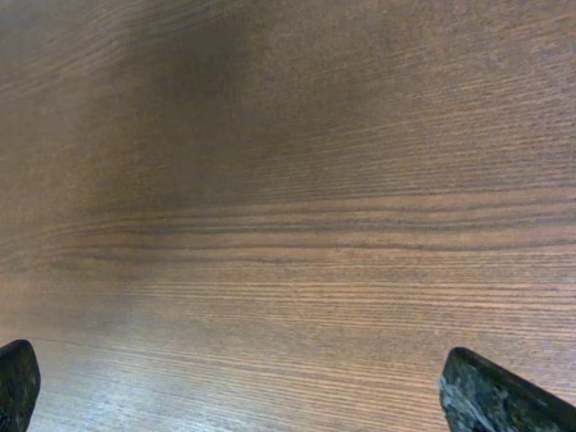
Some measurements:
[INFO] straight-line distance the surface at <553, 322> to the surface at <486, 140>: 0.090 meters.
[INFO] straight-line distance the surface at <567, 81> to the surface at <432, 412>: 0.171 meters.
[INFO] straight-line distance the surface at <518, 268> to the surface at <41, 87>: 0.411 meters.
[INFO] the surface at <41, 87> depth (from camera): 0.375 meters.
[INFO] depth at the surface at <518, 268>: 0.208 meters.
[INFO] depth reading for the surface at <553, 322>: 0.201 meters.
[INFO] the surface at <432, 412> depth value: 0.220 meters.
